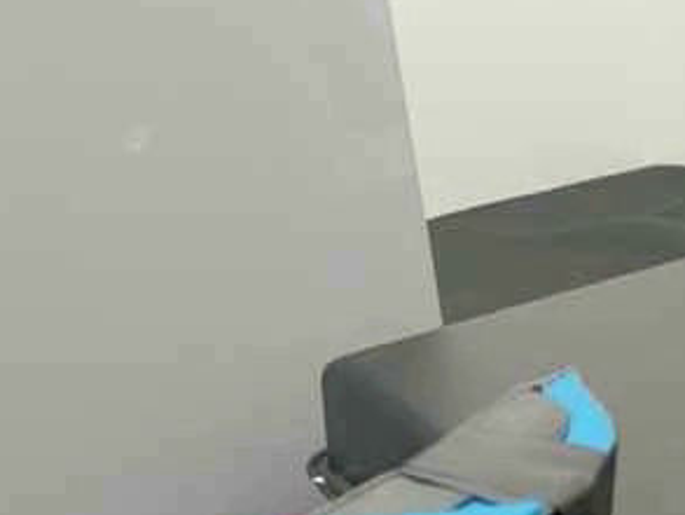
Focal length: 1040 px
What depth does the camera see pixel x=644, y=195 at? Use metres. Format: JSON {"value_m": 1.225}
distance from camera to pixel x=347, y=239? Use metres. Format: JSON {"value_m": 0.442}
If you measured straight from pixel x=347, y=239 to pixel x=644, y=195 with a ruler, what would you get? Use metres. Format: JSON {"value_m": 0.864}
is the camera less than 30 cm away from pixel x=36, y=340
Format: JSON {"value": false}
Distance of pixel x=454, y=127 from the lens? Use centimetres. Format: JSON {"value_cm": 131.0}
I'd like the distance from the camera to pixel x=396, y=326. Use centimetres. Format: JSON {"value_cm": 45.6}
